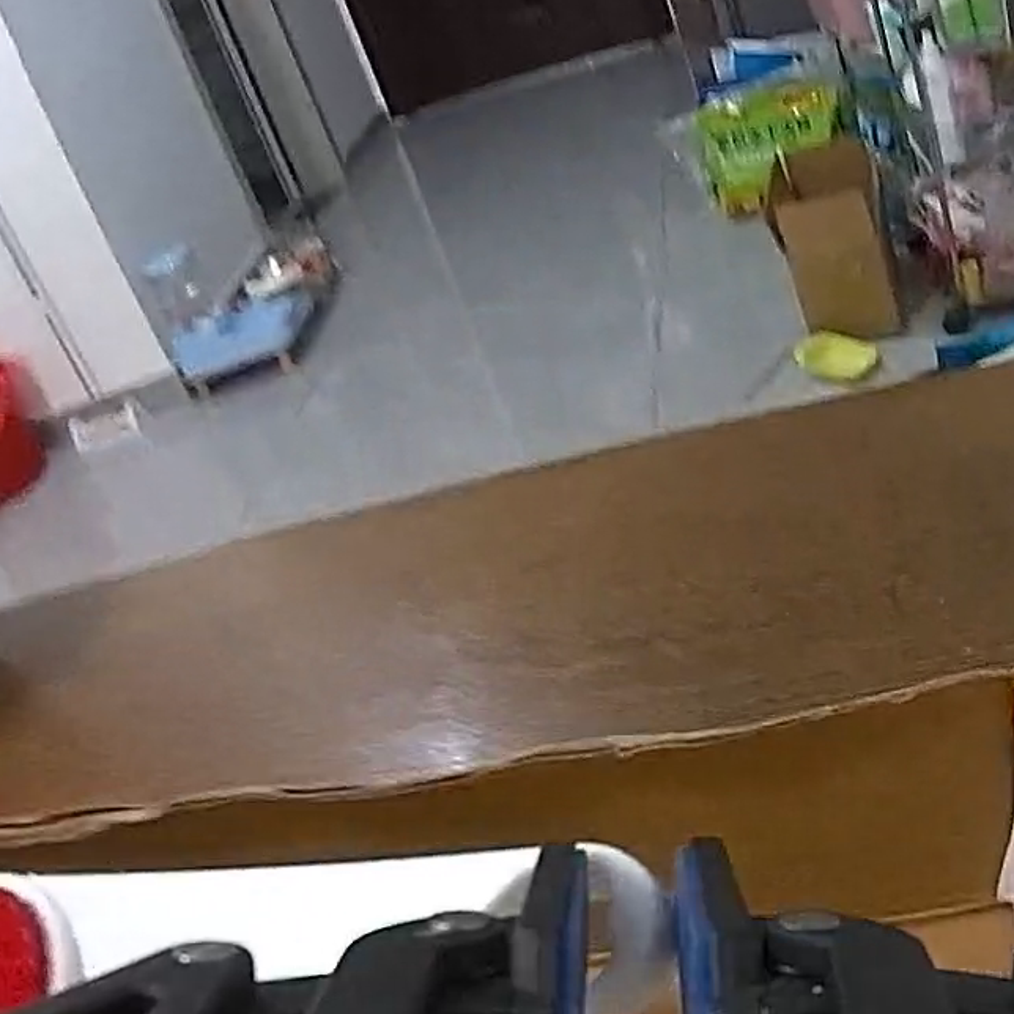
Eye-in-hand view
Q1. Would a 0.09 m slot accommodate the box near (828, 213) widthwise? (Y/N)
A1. N

